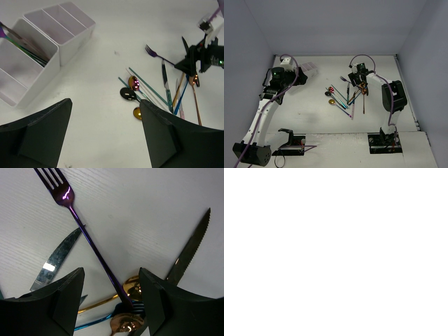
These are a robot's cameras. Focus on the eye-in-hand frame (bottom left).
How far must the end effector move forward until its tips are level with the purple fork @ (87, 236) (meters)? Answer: 0.038 m.
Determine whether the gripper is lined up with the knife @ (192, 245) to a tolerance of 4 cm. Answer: Nope.
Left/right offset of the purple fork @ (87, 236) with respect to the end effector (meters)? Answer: Left 0.028 m.
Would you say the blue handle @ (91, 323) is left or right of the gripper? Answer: Left.
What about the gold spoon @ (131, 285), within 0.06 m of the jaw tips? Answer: Yep.
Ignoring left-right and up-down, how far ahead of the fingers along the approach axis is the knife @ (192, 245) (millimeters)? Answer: 38 mm.
